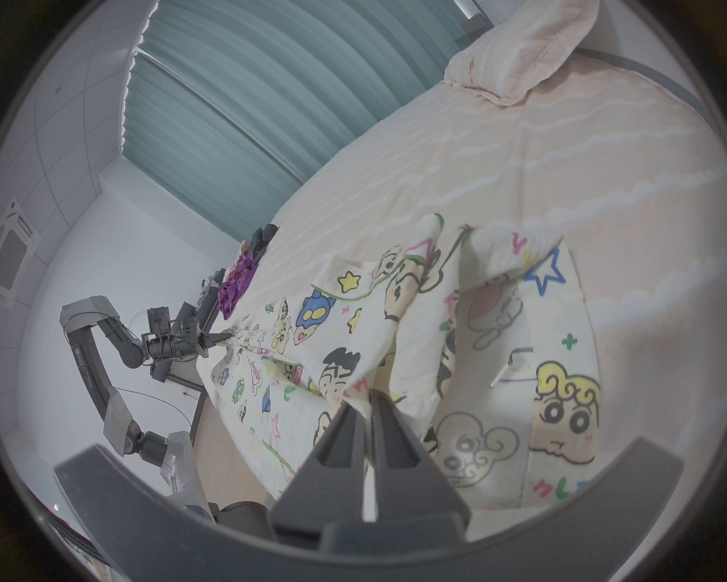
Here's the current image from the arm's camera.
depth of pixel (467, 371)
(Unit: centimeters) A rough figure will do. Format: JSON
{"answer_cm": 10}
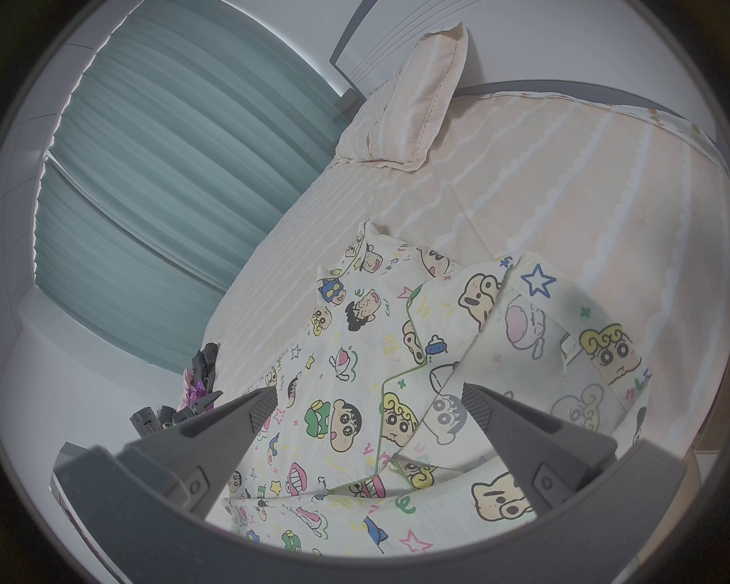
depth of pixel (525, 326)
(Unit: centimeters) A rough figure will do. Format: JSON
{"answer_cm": 13}
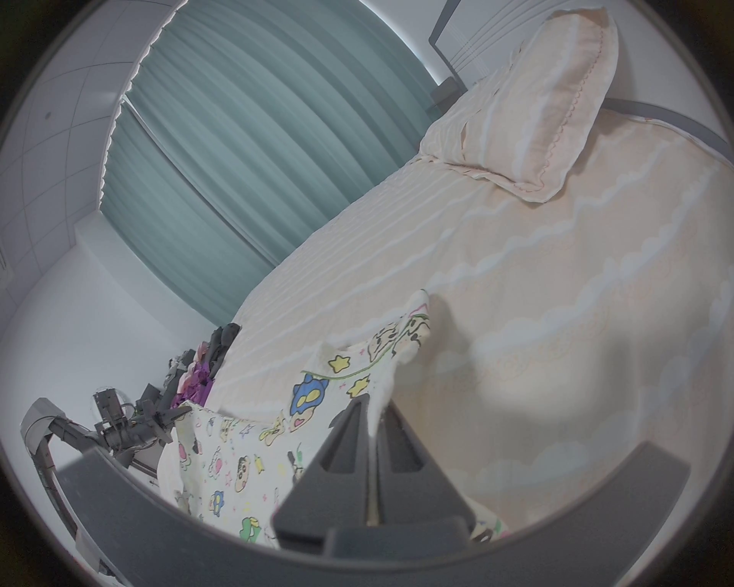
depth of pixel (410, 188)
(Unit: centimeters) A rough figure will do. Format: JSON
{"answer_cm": 48}
